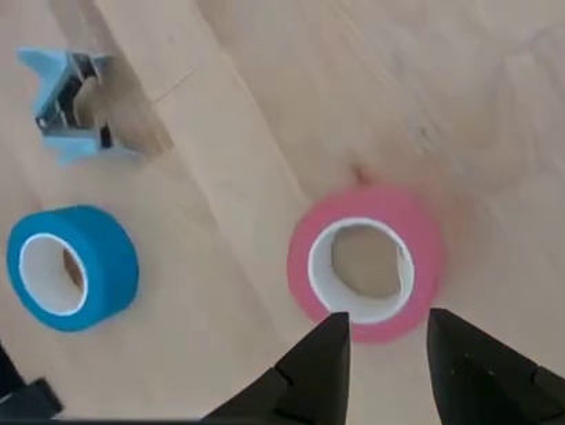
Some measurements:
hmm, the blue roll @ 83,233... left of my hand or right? Easy: left.
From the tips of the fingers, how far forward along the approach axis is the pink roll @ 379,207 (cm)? Approximately 6.6 centimeters.
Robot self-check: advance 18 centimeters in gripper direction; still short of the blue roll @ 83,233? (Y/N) N
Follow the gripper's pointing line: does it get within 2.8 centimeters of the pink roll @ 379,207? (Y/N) Y
